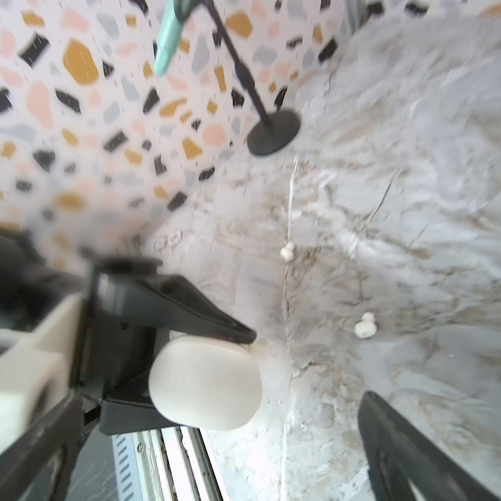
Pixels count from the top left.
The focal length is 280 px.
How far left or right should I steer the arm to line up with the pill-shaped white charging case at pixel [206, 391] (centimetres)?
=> Just about 0.8 cm left.
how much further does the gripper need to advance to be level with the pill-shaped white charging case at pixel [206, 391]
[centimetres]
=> The pill-shaped white charging case at pixel [206, 391] is 3.2 cm ahead.
